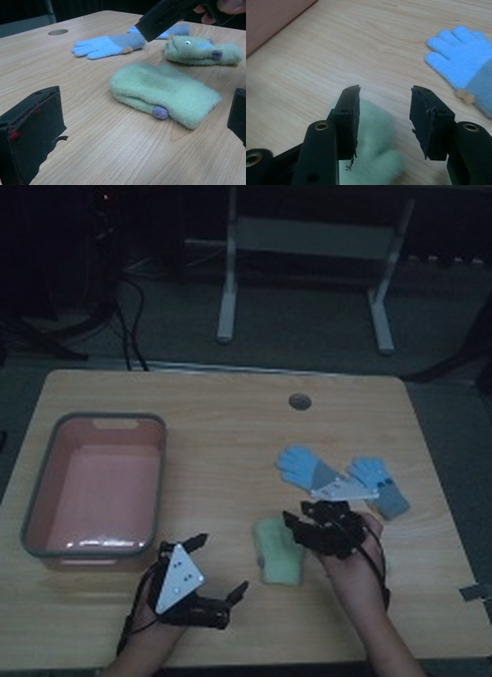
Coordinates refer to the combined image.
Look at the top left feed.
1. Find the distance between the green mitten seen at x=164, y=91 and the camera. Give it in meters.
I'd say 0.187m.
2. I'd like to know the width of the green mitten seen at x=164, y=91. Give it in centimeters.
Approximately 10.7cm.
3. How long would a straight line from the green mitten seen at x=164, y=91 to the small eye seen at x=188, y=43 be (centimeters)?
Somewhere around 13.8cm.
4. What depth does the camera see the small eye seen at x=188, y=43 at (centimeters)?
Estimated at 28.5cm.
